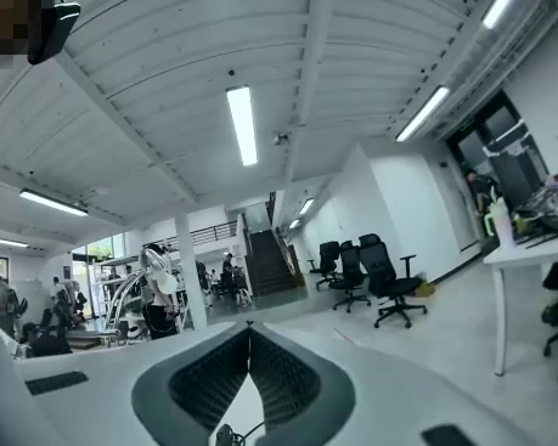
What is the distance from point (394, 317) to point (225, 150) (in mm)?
3301

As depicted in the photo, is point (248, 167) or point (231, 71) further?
point (248, 167)

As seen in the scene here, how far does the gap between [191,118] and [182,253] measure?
2599 millimetres

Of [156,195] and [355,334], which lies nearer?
[355,334]

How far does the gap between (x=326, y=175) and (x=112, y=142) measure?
3897 millimetres

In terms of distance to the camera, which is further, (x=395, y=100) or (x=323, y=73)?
(x=395, y=100)

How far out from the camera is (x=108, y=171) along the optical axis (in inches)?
76.99

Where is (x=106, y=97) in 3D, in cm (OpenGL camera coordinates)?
(-158.6, 125.8, -109.4)

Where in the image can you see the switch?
(224, 438)

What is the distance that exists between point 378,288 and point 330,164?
2.75 m

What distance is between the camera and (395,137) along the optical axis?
2675 mm

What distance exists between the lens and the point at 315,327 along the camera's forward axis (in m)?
2.54

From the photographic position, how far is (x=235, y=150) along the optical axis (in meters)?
2.67

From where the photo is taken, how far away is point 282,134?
7.172ft

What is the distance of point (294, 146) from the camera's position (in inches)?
108.38

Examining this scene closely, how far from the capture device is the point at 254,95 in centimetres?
184.9

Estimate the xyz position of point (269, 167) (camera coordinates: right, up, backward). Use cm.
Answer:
(-17.0, 106.9, -343.2)

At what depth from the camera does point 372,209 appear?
130.27 inches
